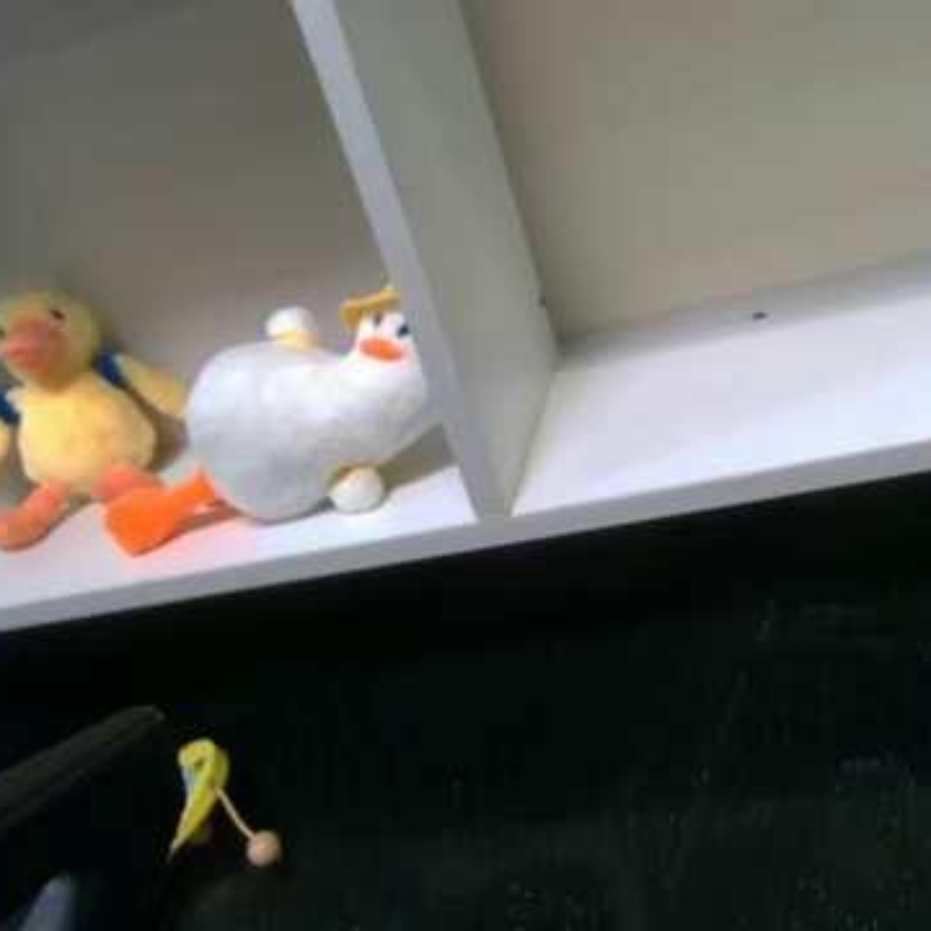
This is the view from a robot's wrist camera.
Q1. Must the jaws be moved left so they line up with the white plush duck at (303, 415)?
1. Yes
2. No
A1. 1

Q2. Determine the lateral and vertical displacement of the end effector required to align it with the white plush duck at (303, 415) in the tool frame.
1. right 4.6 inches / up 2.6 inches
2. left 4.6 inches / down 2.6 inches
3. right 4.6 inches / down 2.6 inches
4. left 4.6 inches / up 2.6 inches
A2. 2

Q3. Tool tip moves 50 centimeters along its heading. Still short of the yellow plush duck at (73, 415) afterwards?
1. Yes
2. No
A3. 2

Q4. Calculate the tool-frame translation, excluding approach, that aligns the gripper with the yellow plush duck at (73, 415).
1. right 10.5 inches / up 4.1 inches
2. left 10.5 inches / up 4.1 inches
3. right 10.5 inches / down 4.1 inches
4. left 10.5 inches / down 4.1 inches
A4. 4

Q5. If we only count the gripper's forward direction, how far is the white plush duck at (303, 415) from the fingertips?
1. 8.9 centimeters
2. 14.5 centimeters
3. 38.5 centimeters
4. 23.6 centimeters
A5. 4

